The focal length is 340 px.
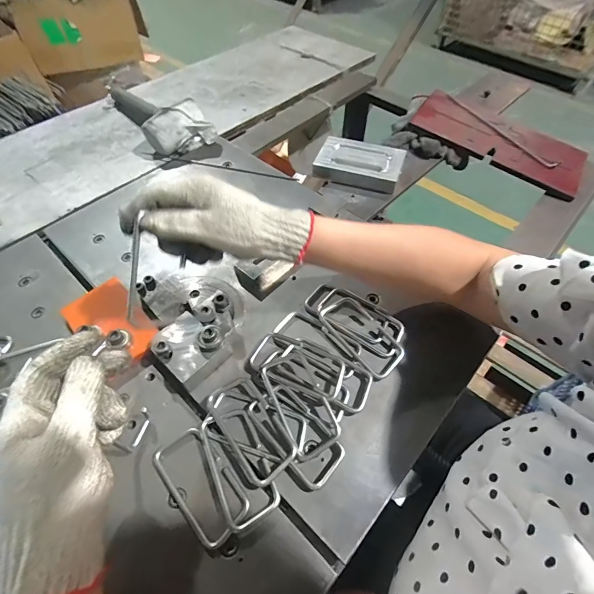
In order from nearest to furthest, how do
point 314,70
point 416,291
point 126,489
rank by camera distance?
point 126,489 < point 416,291 < point 314,70

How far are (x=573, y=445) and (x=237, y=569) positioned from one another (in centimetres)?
28.2

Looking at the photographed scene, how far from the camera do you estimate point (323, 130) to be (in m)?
0.862

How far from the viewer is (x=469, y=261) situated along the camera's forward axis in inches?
14.31

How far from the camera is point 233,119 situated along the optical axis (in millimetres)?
733

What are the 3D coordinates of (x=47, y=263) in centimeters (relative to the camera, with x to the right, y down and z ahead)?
(-35.5, -4.8, 49.0)

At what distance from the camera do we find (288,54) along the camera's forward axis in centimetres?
93.7

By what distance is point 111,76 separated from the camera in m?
2.131

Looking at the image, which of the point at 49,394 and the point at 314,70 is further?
the point at 314,70

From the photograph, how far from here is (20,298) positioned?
1.494 ft

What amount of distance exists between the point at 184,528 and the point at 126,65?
8.882ft

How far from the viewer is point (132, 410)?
1.216ft

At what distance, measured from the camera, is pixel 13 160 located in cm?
63.6

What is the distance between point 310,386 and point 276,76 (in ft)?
2.664

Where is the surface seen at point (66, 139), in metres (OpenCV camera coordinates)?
(-0.459, -0.314, 0.685)

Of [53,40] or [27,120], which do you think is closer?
[27,120]

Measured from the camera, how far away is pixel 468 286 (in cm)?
37.6

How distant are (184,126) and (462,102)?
0.538 meters

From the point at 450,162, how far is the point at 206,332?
0.552 m

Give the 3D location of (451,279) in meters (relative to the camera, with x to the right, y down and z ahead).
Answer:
(0.164, -0.019, 0.366)

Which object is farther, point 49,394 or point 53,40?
point 53,40

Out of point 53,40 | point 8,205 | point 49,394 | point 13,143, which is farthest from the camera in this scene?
point 53,40

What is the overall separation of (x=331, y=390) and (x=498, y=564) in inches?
7.62
